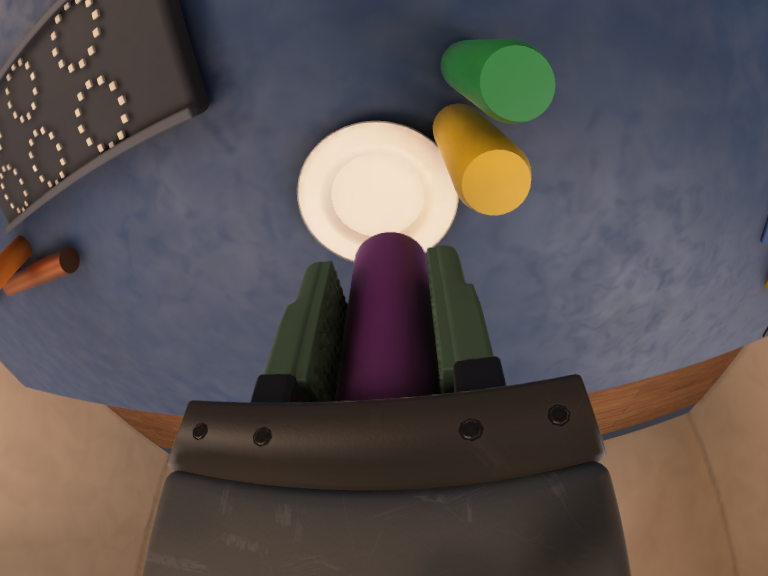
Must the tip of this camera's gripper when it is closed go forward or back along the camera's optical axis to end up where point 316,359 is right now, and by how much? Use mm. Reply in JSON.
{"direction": "back", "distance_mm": 39}

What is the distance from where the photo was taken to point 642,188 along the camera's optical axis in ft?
0.677

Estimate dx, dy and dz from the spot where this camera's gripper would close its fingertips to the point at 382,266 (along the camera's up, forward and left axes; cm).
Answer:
(1.0, -0.4, 0.2)

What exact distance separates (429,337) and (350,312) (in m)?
0.030

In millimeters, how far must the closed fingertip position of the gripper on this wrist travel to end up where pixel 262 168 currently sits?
147

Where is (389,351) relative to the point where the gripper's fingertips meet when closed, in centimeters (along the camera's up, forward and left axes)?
(-1.7, -3.5, 0.0)

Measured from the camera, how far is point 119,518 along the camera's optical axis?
2.094m

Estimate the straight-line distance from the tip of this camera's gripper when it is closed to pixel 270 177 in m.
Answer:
0.144

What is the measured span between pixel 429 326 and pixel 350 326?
0.088 ft

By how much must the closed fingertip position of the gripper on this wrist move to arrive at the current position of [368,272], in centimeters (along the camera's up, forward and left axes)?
(0.7, -0.4, 0.7)

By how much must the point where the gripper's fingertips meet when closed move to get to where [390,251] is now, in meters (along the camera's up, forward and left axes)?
(0.016, 0.003, -0.001)

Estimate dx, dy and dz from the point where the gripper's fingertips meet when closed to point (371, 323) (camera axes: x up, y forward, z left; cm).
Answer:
(-1.0, -2.5, 0.5)

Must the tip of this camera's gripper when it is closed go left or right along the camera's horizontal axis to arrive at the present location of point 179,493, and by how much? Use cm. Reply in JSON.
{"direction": "left", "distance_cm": 4.5}

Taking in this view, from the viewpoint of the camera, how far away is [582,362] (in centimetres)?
35.6

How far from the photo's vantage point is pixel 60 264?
23.6cm

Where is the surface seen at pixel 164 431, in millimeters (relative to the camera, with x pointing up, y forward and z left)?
(-1430, 2619, 2187)

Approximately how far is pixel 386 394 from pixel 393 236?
7.6 cm

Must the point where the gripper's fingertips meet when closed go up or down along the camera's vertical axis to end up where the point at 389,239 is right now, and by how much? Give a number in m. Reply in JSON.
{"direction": "up", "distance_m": 0.022}

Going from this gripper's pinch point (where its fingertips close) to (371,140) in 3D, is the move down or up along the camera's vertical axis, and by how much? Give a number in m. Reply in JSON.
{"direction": "up", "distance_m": 0.092}

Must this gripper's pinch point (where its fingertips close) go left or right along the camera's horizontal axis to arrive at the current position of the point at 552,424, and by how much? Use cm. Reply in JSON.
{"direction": "right", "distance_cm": 3.1}
